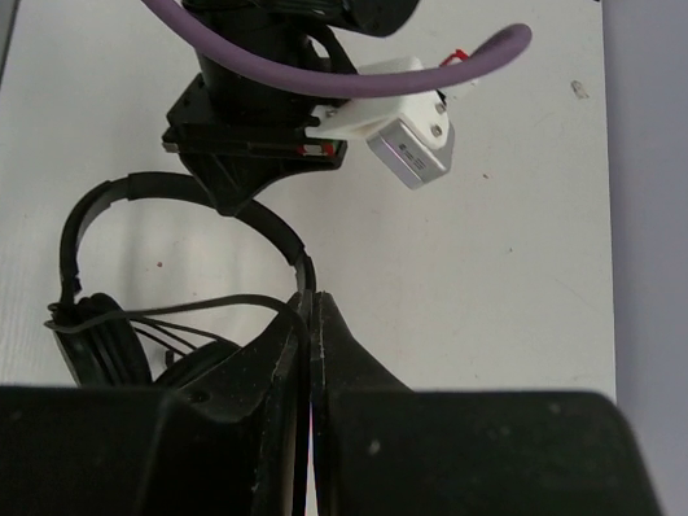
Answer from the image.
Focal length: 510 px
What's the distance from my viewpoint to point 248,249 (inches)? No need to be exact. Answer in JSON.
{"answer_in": 19}
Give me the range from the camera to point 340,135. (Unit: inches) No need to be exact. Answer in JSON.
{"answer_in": 10}
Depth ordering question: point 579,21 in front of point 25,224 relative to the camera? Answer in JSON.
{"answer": false}
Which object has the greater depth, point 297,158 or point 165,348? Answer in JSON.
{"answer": "point 165,348"}
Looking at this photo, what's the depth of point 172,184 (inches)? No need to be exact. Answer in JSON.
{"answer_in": 13}
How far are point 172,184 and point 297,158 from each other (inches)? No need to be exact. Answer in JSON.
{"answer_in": 4}
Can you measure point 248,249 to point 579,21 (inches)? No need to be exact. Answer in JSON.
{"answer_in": 23}
